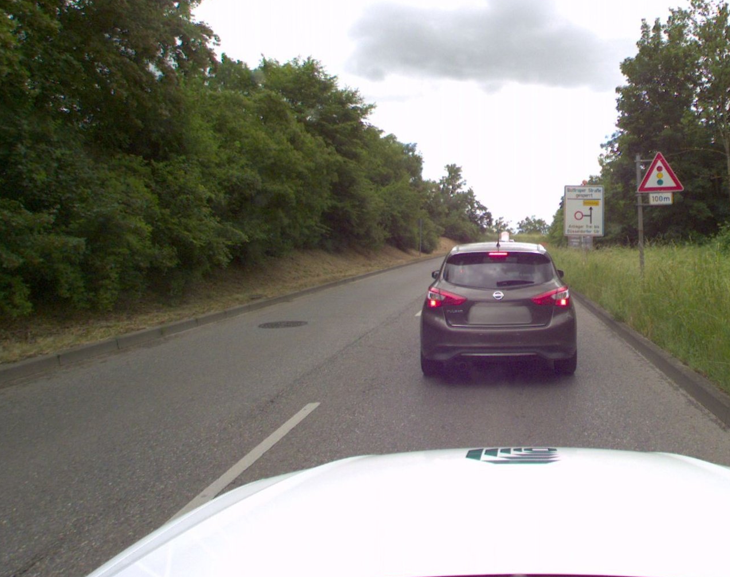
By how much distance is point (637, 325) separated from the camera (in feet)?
25.3

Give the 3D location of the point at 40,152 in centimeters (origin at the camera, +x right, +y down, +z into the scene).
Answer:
(-502, -223, 1042)

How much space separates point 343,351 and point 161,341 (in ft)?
9.90

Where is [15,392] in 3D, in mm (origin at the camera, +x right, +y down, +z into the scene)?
(-3409, 993, 6893)

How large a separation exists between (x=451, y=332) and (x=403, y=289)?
11.1 metres

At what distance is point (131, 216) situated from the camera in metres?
10.9

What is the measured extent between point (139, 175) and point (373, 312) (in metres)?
5.47

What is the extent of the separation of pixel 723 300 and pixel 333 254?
75.4ft

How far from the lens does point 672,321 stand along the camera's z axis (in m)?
6.45

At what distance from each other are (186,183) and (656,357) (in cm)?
997

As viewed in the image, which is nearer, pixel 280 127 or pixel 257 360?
pixel 257 360

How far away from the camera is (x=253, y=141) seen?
613 inches

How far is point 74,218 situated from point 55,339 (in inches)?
136

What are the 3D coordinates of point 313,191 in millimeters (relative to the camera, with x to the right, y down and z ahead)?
(-1426, -3007, 18039)

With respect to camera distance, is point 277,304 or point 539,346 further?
point 277,304

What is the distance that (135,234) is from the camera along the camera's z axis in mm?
11827

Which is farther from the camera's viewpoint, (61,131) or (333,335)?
(61,131)

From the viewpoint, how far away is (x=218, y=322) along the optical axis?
1145 cm

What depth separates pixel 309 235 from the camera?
24593mm

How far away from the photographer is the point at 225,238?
13911 mm

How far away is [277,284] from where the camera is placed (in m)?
18.1

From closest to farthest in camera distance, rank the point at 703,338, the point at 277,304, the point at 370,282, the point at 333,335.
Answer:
the point at 703,338 < the point at 333,335 < the point at 277,304 < the point at 370,282

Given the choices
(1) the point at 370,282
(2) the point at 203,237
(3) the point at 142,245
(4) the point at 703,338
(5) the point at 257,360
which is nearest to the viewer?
(4) the point at 703,338
